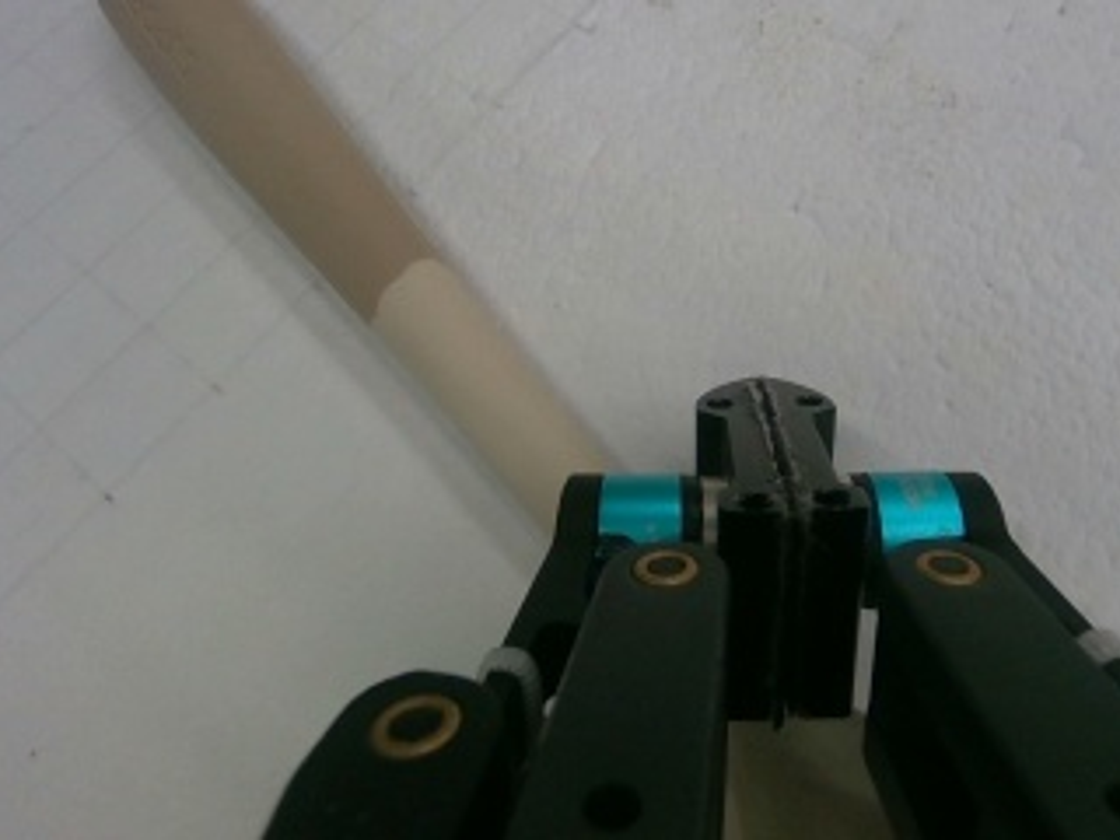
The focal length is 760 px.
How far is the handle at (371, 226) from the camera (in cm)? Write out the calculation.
Physical span ≈ 1.9 cm
Endpoints: (319, 269), (404, 201)
Span in the image = √((404 - 319)² + (269 - 201)²) = 109 px
Distance from the camera = focal length × physical span / span in the image = 760 × 1.9 / 109 = 13.2 cm
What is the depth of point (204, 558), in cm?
11.6
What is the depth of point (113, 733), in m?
0.108
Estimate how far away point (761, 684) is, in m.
0.076
